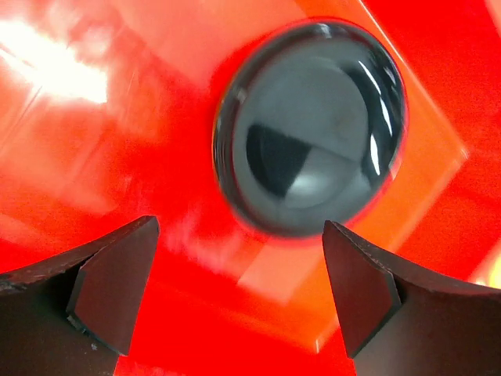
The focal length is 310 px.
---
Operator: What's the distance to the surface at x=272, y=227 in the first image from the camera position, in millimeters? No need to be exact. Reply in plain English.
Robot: Roughly 234 mm.
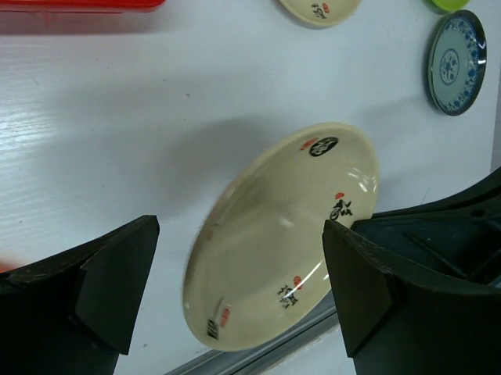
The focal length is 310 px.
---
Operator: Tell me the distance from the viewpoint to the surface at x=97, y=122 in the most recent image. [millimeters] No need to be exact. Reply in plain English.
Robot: Maybe 249 mm.
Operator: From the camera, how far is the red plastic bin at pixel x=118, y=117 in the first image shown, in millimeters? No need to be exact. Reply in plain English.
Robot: Estimated at 184 mm.
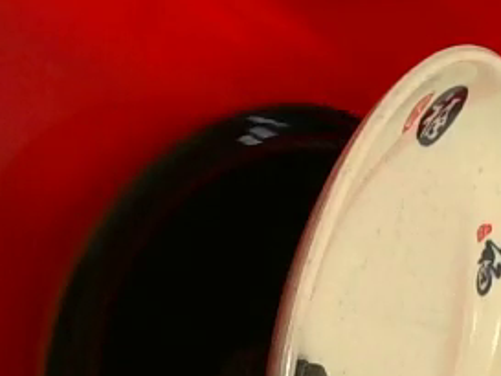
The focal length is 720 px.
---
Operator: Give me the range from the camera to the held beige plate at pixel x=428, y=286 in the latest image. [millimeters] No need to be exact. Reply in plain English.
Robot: It's about 186 mm away.
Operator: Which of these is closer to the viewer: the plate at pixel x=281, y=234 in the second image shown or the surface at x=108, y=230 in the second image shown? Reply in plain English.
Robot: The plate at pixel x=281, y=234 in the second image shown is closer.
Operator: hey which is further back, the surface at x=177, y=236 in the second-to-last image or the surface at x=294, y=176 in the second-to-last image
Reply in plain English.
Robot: Looks like the surface at x=177, y=236 in the second-to-last image.
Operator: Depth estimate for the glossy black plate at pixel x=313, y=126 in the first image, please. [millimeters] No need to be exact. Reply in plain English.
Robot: Around 220 mm.
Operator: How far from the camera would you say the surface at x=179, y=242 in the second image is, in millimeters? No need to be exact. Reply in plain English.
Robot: I'd say 306 mm.
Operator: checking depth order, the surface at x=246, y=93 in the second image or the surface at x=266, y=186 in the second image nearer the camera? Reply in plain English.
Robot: The surface at x=266, y=186 in the second image, I think.
